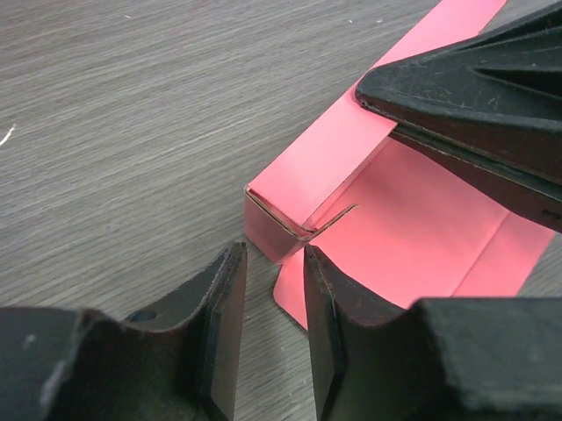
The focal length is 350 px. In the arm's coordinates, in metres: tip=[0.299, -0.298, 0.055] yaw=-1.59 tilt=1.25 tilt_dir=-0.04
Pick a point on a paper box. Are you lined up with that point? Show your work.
Paper box: pixel (400, 224)
Spot straight below the gripper: (274, 254)
Error right in the picture ≈ 0.074 m
Error up in the picture ≈ 0.028 m
Picture right, in the arm's axes = (cos(yaw), sin(yaw)) = (cos(-1.59), sin(-1.59)) = (-0.019, -1.000)
Picture up, in the arm's axes = (-sin(yaw), cos(yaw)) = (1.000, -0.019)
Move = error right × picture right + error up × picture up = 0.074 × (-0.019, -1.000) + 0.028 × (1.000, -0.019) = (0.027, -0.075) m
New position = tip + move = (0.299, -0.298) + (0.027, -0.075) = (0.326, -0.373) m
Length of the move = √(0.027² + (-0.075)²) = 0.080 m
Lined up (within 0.02 m)? 0.080 ≥ 0.02, so no
